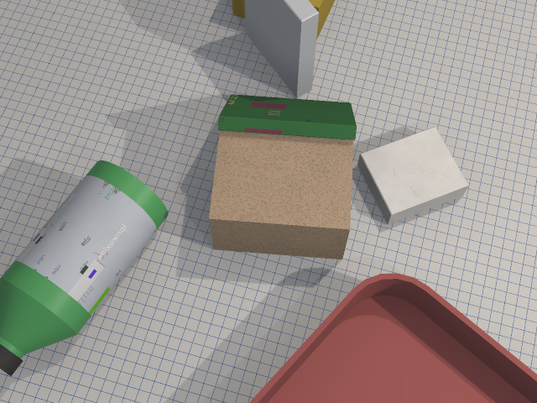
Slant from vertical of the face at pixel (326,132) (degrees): 47
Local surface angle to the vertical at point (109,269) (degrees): 24
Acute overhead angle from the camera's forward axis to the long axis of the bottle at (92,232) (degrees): 33
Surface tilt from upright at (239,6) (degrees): 0
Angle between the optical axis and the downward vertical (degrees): 25
